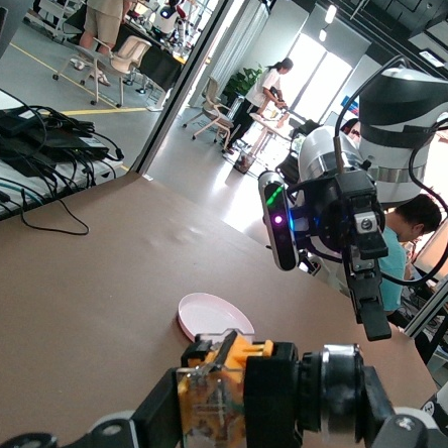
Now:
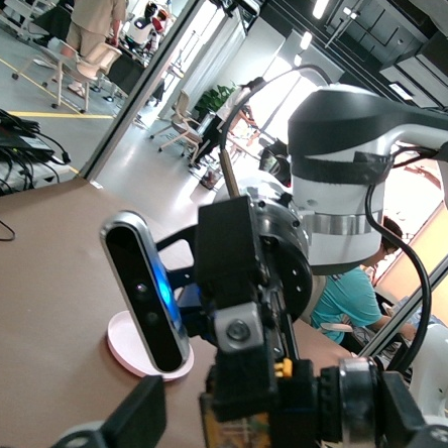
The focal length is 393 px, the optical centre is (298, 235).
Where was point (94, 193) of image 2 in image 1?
[147, 185]
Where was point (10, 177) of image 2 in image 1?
[75, 175]
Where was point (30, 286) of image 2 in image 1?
[108, 274]
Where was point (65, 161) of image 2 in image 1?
[118, 157]
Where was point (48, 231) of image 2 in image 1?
[114, 224]
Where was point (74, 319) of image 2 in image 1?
[148, 302]
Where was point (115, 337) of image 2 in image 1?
[185, 317]
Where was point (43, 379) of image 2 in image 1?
[132, 356]
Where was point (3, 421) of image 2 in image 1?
[108, 390]
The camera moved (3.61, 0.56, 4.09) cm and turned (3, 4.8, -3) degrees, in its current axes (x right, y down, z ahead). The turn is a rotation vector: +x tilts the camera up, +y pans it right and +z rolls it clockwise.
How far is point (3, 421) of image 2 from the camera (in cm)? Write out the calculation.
In image 1: (108, 390)
Lens distortion: small
With the camera's turn undone = (108, 390) rotated by (-3, -4.8, 3) degrees = (51, 411)
Disparity in x = 51 - 3 = 48 px
Pixels from centre = 51 - 298 = -247 px
Depth = (focal length * move right - pixels from centre * move ahead) / disparity = (393 * 3.61 - (-247) * 4.09) / 48 = (1418.73 - (-1010.23)) / 48 = 2428.96 / 48 = 50.6 cm
